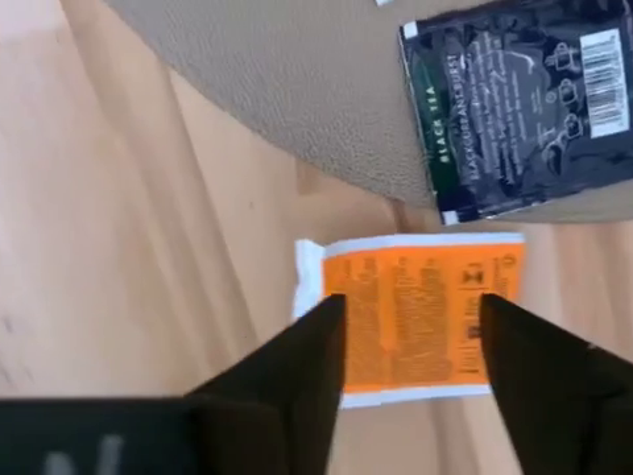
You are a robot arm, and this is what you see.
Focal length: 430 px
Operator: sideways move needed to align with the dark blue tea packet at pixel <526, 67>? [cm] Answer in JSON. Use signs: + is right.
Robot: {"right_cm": 3.6}
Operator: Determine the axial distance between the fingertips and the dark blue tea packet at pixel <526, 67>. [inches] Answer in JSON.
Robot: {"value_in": 1.8}
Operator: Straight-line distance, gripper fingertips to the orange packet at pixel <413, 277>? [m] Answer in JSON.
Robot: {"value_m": 0.034}
